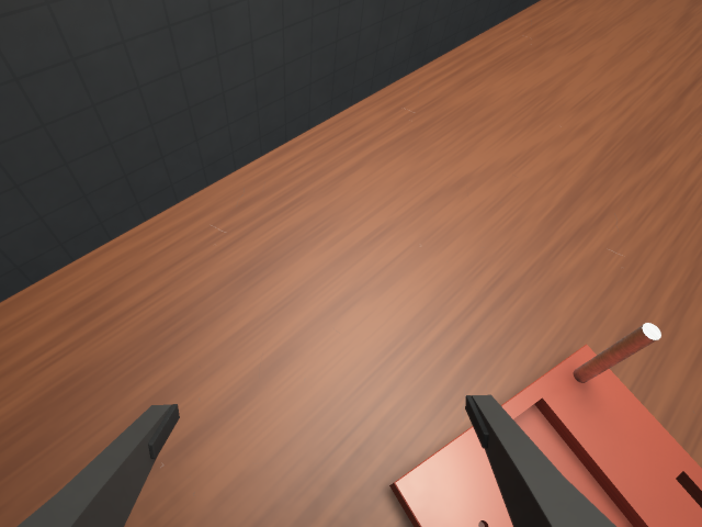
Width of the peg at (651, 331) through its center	0.8 centimetres
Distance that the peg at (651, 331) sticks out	5.9 centimetres
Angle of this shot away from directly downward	34°
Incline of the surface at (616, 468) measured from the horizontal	0°
